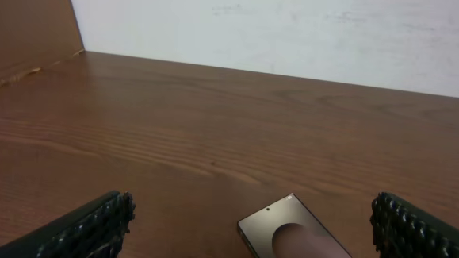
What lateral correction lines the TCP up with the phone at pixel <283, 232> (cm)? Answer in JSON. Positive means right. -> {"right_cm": 3.1}
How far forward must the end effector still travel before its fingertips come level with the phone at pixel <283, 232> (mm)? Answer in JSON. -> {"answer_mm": 105}
